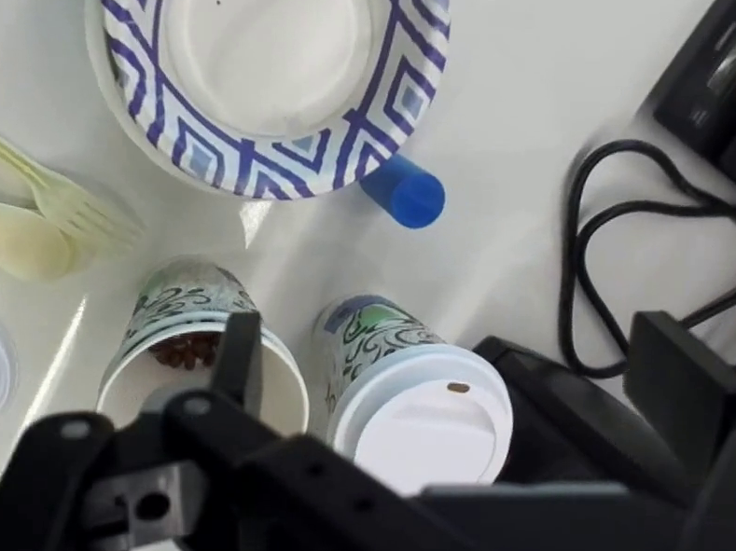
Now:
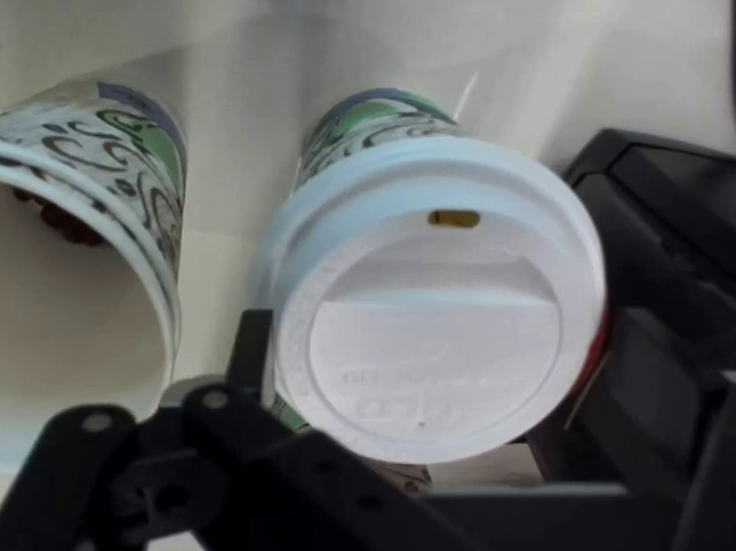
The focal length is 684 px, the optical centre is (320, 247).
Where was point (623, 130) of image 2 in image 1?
[501, 338]
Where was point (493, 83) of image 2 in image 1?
[433, 300]
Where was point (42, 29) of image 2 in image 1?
[176, 224]
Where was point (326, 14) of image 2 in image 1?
[349, 246]
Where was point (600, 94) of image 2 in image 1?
[490, 316]
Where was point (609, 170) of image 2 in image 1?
[495, 361]
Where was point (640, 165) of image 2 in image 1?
[513, 361]
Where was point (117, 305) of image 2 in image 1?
hidden
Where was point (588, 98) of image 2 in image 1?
[483, 317]
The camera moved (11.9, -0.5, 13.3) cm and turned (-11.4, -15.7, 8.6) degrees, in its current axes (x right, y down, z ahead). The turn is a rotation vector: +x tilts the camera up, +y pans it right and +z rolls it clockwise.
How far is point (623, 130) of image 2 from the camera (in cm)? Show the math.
In image 1: (501, 338)
Lens distortion: small
Corrected for the turn = (501, 338) rotated by (11.4, 15.7, -8.6) degrees = (725, 157)
Shift in x = 725 - 623 = 102 px
Pixels from centre = 725 - 320 = 405 px
Depth = (focal length * move right - pixels from centre * move ahead) / shift = (684 * 11.9 - 405 * 13.3) / 102 = (8139.6 - 5386.5) / 102 = 2753.1 / 102 = 27.0 cm
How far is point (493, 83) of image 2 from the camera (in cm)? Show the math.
In image 1: (433, 300)
Lens distortion: small
Corrected for the turn = (433, 300) rotated by (11.4, 15.7, -8.6) degrees = (638, 127)
Shift in x = 638 - 493 = 145 px
Pixels from centre = 638 - 320 = 318 px
Depth = (focal length * move right - pixels from centre * move ahead) / shift = (684 * 11.9 - 318 * 13.3) / 145 = (8139.6 - 4229.4) / 145 = 3910.2 / 145 = 27.0 cm
